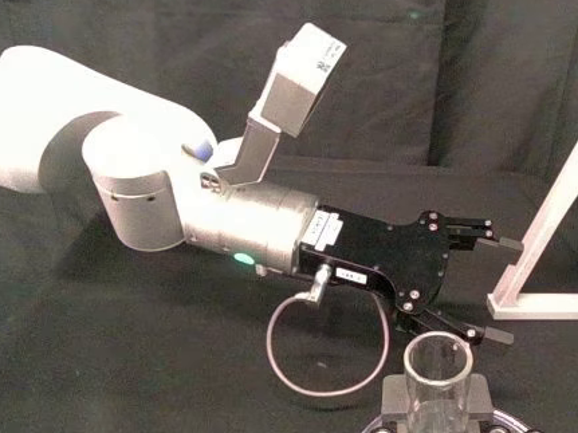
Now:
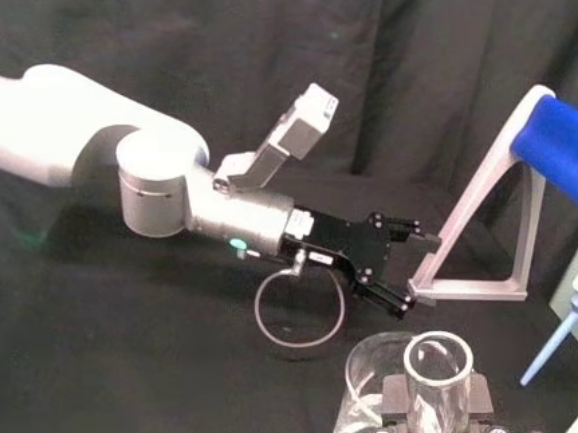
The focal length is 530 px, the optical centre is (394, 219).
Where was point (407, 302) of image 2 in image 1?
[471, 336]
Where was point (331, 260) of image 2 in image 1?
[365, 279]
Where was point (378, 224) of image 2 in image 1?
[433, 226]
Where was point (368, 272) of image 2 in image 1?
[413, 296]
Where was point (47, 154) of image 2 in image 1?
[6, 155]
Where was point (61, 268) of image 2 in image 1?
[67, 287]
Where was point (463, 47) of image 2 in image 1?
[555, 0]
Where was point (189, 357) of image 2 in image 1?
[192, 403]
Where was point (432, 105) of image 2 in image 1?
[519, 76]
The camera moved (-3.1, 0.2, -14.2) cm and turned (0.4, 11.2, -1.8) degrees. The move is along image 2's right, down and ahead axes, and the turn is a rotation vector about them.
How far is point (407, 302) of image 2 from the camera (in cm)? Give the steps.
Same point in image 1: (471, 336)
Lens distortion: small
Without the rotation = (471, 336) rotated by (-0.4, -11.2, 1.8) degrees = (363, 340)
Parallax in x = 363 - 407 = -44 px
Pixels from centre = 363 - 394 = -31 px
Depth = (focal length * move right - pixels from centre * move ahead) / parallax = (530 * (-3.1) - (-31) * (-14.2)) / (-44) = (-1643 - 440.2) / (-44) = -2083.2 / (-44) = 47.3 cm
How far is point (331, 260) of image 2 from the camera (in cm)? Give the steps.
Same point in image 1: (365, 279)
Lens distortion: small
Without the rotation = (365, 279) rotated by (-0.4, -11.2, 1.8) degrees = (257, 282)
Parallax in x = 257 - 331 = -74 px
Pixels from centre = 257 - 394 = -137 px
Depth = (focal length * move right - pixels from centre * move ahead) / parallax = (530 * (-3.1) - (-137) * (-14.2)) / (-74) = (-1643 - 1945.4) / (-74) = -3588.4 / (-74) = 48.5 cm
